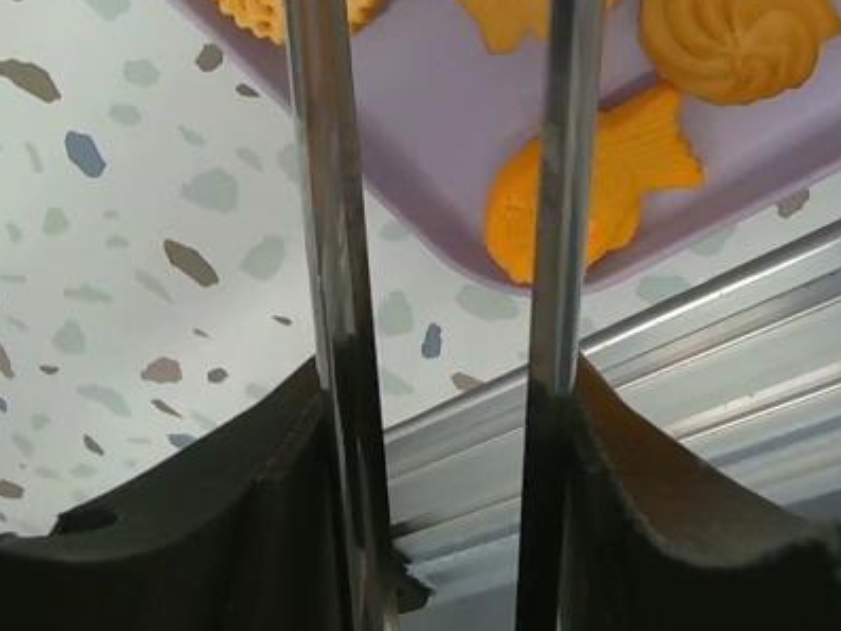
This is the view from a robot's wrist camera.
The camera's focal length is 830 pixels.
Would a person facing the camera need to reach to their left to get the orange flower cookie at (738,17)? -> yes
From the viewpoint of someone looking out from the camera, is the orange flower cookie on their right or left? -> right
